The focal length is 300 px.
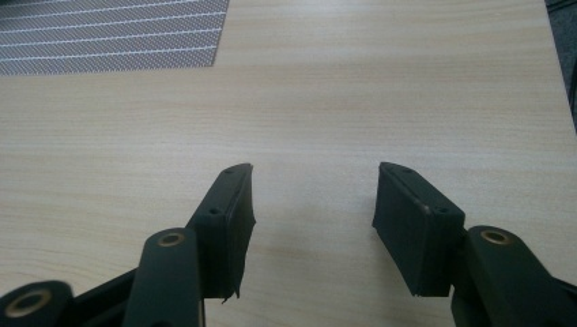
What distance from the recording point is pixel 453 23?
0.145 metres

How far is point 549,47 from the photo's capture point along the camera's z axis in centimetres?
13.1

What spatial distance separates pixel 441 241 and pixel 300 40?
0.130 m

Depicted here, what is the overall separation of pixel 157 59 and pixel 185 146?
2.52 inches

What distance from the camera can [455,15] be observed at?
0.146 m

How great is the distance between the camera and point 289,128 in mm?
146

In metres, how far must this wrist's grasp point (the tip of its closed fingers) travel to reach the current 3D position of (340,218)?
0.027

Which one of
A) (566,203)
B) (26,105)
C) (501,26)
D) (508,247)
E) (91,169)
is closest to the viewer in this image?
(508,247)

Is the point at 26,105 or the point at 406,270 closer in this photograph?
the point at 406,270

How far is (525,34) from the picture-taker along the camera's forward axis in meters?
0.135

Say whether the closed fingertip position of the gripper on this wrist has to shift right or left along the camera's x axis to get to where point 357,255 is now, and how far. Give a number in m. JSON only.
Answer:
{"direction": "right", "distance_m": 0.020}

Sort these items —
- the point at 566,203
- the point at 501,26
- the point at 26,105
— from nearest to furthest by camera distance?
the point at 566,203
the point at 501,26
the point at 26,105

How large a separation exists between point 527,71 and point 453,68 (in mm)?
30

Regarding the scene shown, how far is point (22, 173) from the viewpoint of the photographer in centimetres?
17.3

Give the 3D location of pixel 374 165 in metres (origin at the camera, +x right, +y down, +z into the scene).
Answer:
(0.039, 0.001, 0.132)

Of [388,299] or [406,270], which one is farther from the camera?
[388,299]

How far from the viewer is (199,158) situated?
0.497 feet

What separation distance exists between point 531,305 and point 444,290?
26 mm

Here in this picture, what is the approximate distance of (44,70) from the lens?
19.7 centimetres

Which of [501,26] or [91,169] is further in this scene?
[91,169]

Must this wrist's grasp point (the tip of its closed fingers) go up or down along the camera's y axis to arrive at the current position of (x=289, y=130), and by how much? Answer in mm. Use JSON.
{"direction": "up", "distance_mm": 23}

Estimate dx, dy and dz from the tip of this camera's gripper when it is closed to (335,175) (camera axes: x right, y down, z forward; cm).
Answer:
(1.3, -0.1, 2.2)

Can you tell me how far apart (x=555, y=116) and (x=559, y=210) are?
0.130 ft

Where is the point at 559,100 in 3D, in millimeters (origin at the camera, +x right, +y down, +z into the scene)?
(114, -27, 124)

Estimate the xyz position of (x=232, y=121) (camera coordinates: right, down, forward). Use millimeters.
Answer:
(-29, -21, 154)

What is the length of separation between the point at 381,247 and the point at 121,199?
130mm

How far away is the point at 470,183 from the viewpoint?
0.121 m
